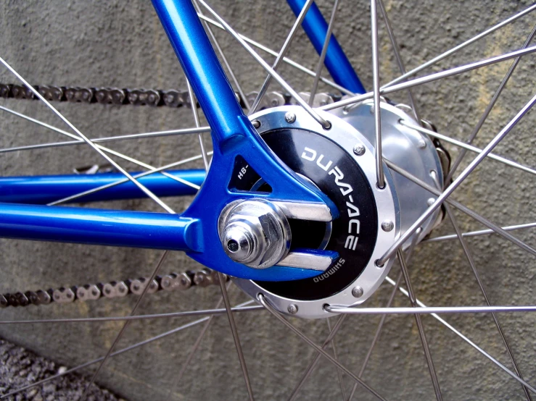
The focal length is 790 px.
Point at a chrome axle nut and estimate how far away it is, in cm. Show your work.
Position in the image: (254, 233)
Opposite edges: (221, 213), (287, 252)
Size in the image = √((287 - 221)² + (252 - 213)²) = 77 px
Real size ≈ 2.9 cm
Depth = focal length × real size / size in the image = 790 × 2.9 / 77 = 29.8 cm
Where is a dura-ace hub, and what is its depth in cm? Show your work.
Position in the image: (349, 196)
Opposite edges: (307, 315), (368, 105)
Size in the image = √((368 - 307)² + (315 - 105)²) = 219 px
Real size ≈ 8.8 cm
Depth = focal length × real size / size in the image = 790 × 8.8 / 219 = 31.7 cm
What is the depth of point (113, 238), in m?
0.33
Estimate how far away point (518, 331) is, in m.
0.47
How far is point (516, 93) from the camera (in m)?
0.44
